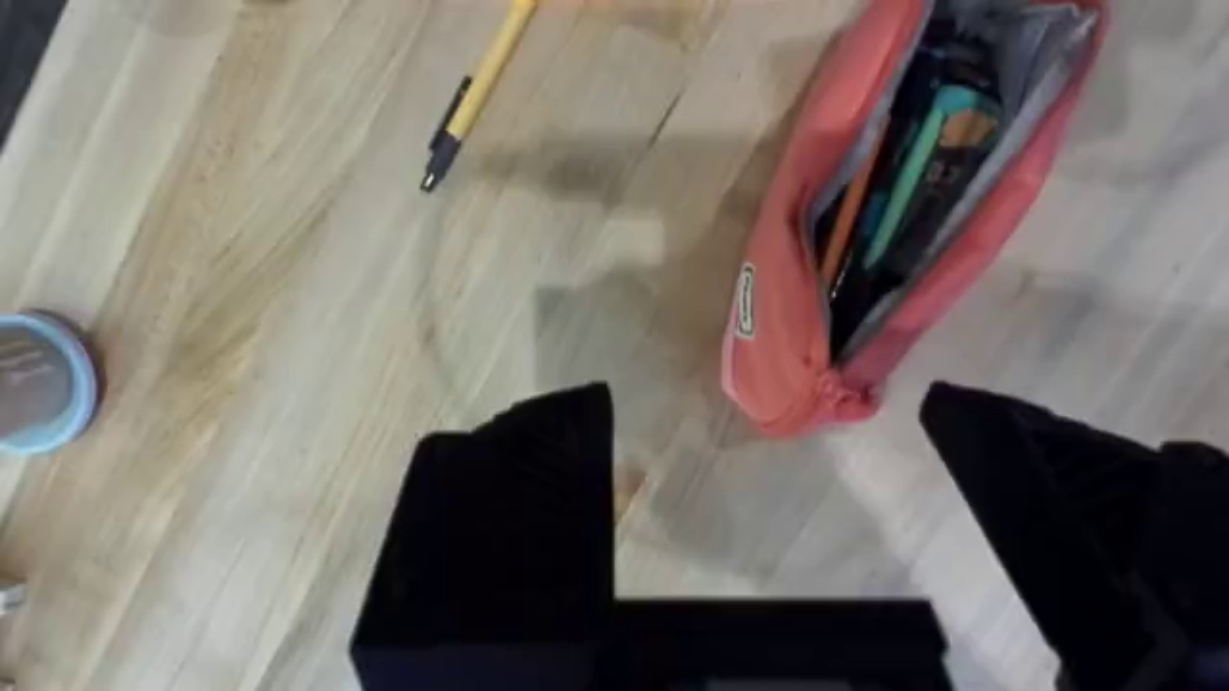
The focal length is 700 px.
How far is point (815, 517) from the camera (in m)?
0.40
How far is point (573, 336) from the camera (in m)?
0.39
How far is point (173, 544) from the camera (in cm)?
41.5
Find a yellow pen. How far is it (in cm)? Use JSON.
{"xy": [475, 87], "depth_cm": 36.8}
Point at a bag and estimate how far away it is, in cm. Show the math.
Position in the image: (799, 386)
Endpoints: (785, 155), (1003, 245)
Apparent span = √((1003 − 785)² + (245 − 155)²) = 236 px
Actual span ≈ 9.9 cm
Depth = focal length × actual span / apparent span = 700 × 9.9 / 236 = 29.4 cm
